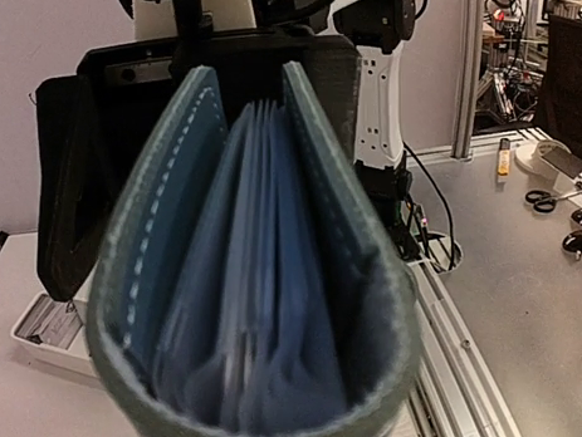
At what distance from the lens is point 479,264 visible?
2.147 feet

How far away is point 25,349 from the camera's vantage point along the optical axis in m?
0.573

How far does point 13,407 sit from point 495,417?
2.110 feet

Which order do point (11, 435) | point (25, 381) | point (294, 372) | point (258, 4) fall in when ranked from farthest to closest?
point (25, 381)
point (11, 435)
point (258, 4)
point (294, 372)

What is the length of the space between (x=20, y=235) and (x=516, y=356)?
95.0cm

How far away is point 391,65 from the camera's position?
495 mm

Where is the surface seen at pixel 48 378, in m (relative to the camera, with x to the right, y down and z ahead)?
(-0.350, 0.245, 0.533)

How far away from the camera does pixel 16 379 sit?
52.7 centimetres

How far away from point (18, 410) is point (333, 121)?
24.19 inches

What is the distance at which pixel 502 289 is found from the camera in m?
0.609

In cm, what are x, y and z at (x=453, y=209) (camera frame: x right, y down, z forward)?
(30.5, -1.4, 76.9)

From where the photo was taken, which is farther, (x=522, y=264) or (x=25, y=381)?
(x=522, y=264)

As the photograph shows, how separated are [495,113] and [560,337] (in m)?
2.399

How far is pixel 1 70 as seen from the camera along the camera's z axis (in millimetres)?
632

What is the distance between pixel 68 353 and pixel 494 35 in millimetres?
2470

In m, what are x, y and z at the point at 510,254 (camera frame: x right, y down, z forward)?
(0.373, 0.067, 0.664)

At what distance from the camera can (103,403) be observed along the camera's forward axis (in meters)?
0.507

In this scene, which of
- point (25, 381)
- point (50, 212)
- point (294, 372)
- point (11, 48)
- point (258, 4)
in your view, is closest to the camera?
point (294, 372)

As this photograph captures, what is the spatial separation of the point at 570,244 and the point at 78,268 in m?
0.767

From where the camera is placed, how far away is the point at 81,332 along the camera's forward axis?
0.601 metres

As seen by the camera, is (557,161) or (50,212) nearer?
(50,212)

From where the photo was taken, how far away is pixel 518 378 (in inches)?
19.09

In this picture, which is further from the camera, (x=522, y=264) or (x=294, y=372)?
(x=522, y=264)
